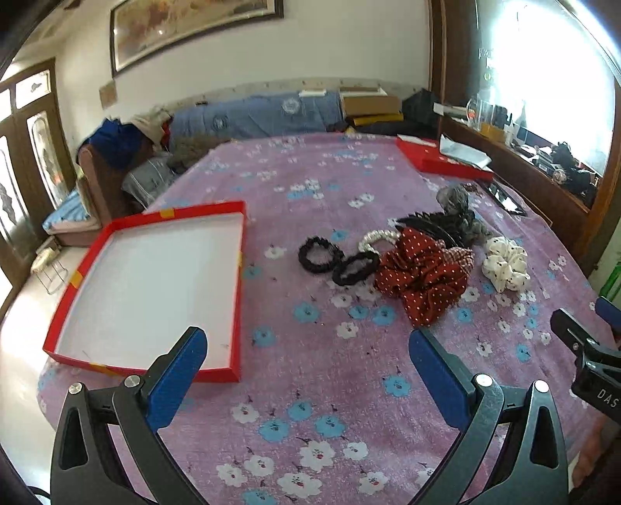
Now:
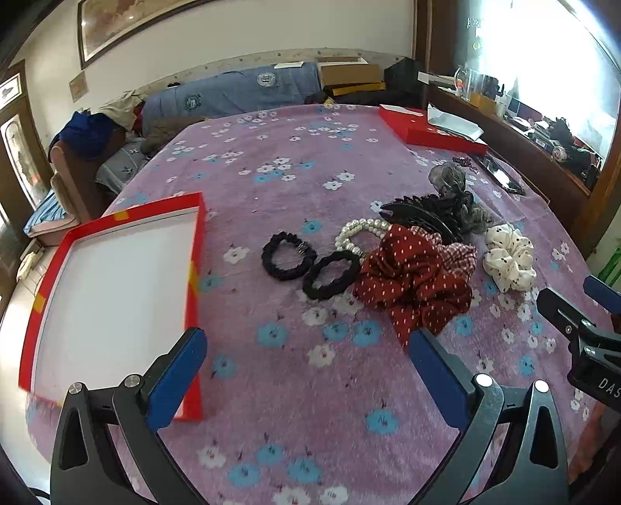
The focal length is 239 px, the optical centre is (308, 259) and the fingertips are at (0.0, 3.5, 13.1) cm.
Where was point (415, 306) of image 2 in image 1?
[423, 290]
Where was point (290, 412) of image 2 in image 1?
[320, 374]
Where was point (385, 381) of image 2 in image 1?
[399, 353]
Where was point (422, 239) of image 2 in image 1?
[427, 238]
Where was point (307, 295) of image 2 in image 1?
[336, 283]
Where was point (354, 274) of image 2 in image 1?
[375, 267]
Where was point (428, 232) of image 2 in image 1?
[434, 239]
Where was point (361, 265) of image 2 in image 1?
[380, 260]
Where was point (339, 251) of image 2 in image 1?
[362, 252]
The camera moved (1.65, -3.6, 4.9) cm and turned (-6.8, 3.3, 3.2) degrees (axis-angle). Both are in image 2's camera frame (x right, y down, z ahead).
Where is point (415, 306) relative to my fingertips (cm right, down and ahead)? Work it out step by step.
Match in image 1: (423, 290)
Lens distortion: small
With the camera's turn undone = (423, 290) rotated by (6.8, -3.3, -3.2) degrees = (407, 255)
Parallax in y = 255 - 306 = -51 px
Pixels from centre = 255 - 259 = -4 px
Depth = (focal length × move down - pixels from centre × move ahead) / parallax = (239 × (-3.6) - (-4) × 4.9) / (-51) = (-860.4 - (-19.6)) / (-51) = -840.8 / (-51) = 16.5 cm
Right of the camera ≈ 8.1 cm
Down from the camera ≈ 3.5 cm
Offset = (right, down, depth) - fingertips = (8.1, 3.5, 16.5) - (0.0, 3.5, 13.1) = (8.1, 0.0, 3.4) cm
Would closing now pinch that exact spot? no
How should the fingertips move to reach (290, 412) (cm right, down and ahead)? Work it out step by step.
Match in image 1: (320, 374)
Lens distortion: too large to triangulate
Depth ≈ 14.5 cm
Right of the camera ≈ -1.3 cm
Down from the camera ≈ 10.9 cm
Offset = (right, down, depth) - fingertips = (-1.3, 10.9, 14.5) - (0.0, 3.5, 13.1) = (-1.3, 7.4, 1.4) cm
Would closing now pinch that exact spot? no
